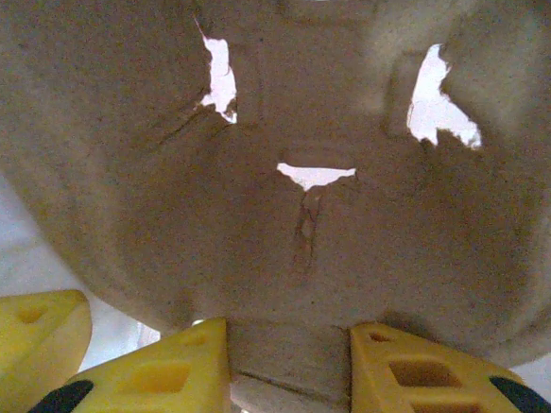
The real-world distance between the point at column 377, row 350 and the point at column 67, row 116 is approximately 73 mm.
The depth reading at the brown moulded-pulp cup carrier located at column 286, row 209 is 98 mm.
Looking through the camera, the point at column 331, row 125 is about 97 mm away.
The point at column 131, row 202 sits 82 mm from the camera.
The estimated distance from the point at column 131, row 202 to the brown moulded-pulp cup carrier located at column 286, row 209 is 38 mm.
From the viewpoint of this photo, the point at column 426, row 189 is 89 mm away.
